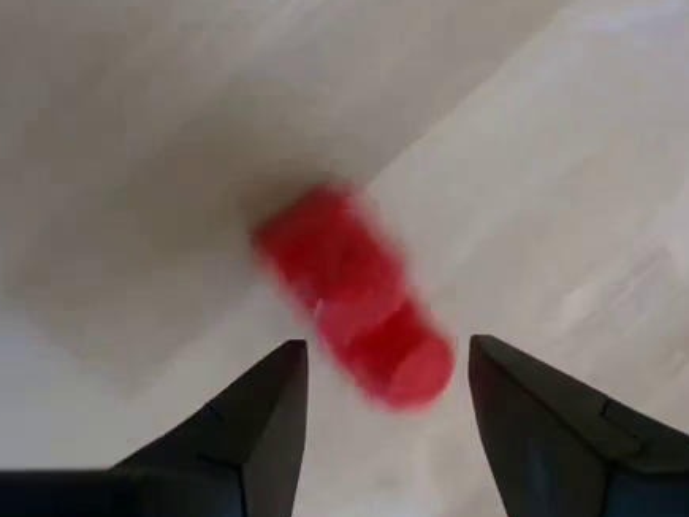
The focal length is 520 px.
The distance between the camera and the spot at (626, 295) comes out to 0.219 m.
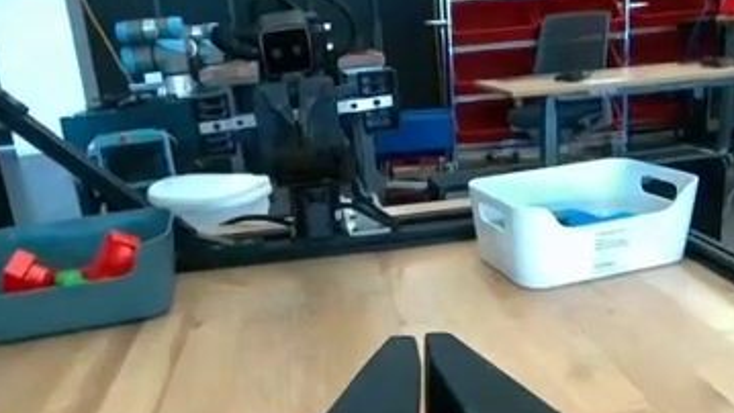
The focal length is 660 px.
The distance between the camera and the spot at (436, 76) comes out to 4.155 m.
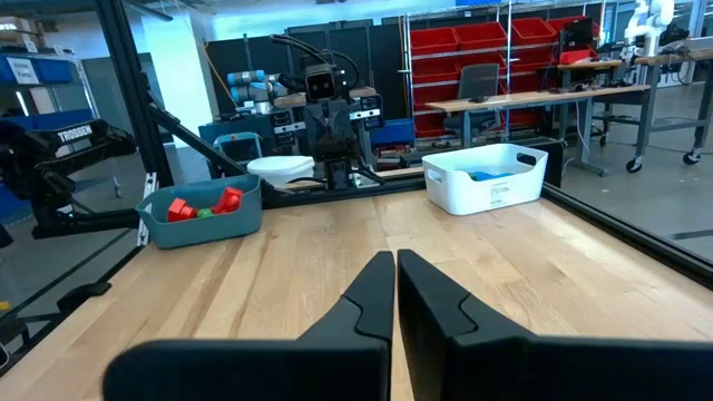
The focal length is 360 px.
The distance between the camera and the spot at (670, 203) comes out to 2.464 m.
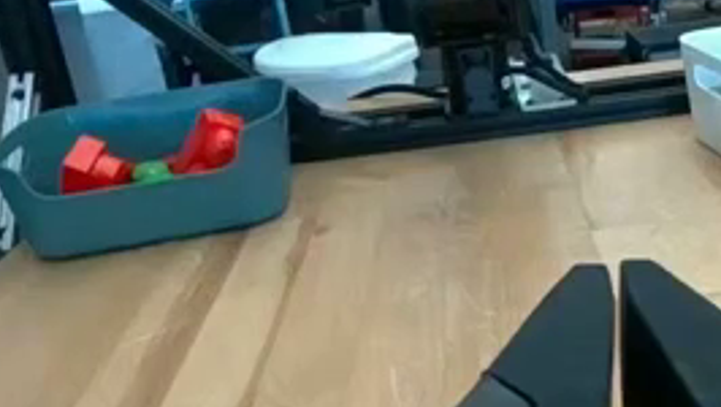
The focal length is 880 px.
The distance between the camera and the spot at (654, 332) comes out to 0.082 m.
